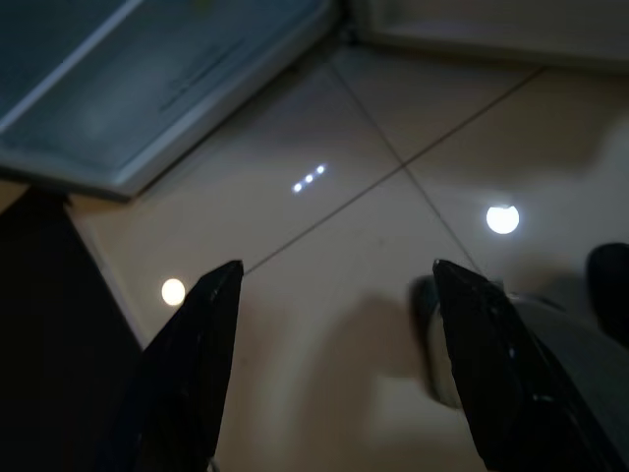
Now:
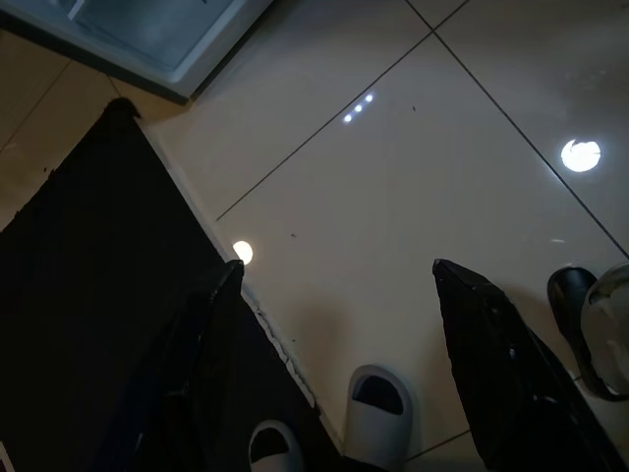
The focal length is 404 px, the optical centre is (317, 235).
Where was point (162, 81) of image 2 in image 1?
[101, 183]
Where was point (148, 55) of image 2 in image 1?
[88, 159]
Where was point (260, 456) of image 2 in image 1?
out of view
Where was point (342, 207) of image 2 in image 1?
[298, 337]
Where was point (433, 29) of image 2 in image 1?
[404, 163]
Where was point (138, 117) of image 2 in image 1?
[69, 205]
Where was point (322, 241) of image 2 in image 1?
[275, 372]
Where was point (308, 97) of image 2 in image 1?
[267, 213]
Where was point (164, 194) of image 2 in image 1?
[93, 297]
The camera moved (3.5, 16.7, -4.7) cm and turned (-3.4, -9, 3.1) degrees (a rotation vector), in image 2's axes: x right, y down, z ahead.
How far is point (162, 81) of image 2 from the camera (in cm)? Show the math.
Same point in image 1: (101, 183)
Lens distortion: small
With the camera's turn undone = (101, 183) rotated by (3.4, 9, -3.1) degrees = (173, 172)
Disparity in y = 172 − 81 = 91 px
Pixels from centre = 172 − 235 = -63 px
Depth = (focal length × move down − pixels from centre × move ahead) / disparity = (404 × 16.7 − (-63) × (-4.7)) / 91 = (6746.8 − 296.1) / 91 = 6450.7 / 91 = 70.9 cm
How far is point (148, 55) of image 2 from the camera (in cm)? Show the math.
Same point in image 1: (88, 159)
Lens distortion: small
With the camera's turn undone = (88, 159) rotated by (3.4, 9, -3.1) degrees = (159, 150)
Disparity in y = 150 − 55 = 95 px
Pixels from centre = 150 − 235 = -85 px
Depth = (focal length × move down − pixels from centre × move ahead) / disparity = (404 × 16.7 − (-85) × (-4.7)) / 95 = (6746.8 − 399.5) / 95 = 6347.3 / 95 = 66.8 cm
